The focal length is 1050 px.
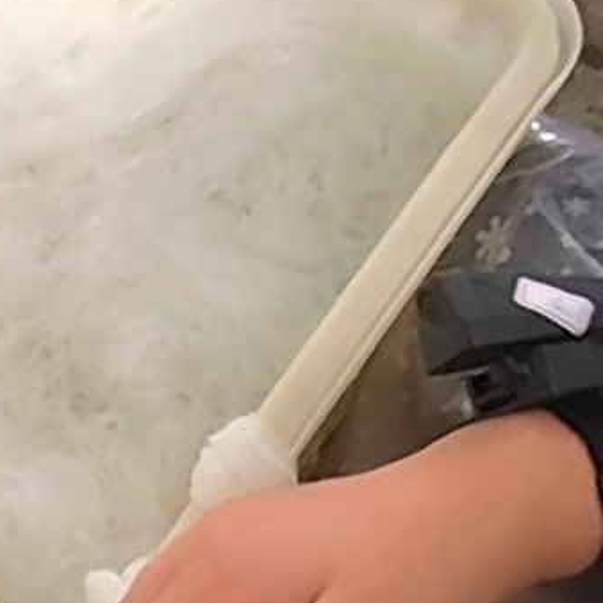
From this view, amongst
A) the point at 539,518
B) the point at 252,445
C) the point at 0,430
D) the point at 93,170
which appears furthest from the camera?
the point at 93,170

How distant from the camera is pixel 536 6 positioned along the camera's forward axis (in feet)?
1.907

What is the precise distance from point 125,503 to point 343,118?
259 mm

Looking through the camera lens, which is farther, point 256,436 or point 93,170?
point 93,170

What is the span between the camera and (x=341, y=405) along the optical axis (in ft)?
2.257

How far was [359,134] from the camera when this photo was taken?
2.039 ft

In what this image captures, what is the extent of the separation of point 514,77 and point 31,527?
0.342 meters

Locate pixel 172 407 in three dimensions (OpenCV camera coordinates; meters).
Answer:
(-0.068, 0.055, 0.546)

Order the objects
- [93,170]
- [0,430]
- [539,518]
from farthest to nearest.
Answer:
[93,170]
[0,430]
[539,518]

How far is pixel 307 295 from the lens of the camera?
1.887 ft

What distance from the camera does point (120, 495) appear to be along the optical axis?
1.721ft

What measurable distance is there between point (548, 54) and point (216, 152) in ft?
0.627

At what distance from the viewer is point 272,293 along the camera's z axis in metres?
0.572

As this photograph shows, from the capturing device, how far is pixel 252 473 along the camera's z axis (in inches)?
18.10

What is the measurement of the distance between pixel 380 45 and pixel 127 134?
163 mm

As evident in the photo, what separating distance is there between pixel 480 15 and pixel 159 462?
31.0 centimetres

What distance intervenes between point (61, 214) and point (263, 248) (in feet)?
0.381

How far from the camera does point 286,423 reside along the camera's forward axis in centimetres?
48.3

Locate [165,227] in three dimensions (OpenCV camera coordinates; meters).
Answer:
(-0.077, -0.042, 0.589)

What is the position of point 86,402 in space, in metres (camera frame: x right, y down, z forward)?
(-0.114, 0.054, 0.553)

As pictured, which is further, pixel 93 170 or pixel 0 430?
pixel 93 170

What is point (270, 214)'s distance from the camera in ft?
1.968
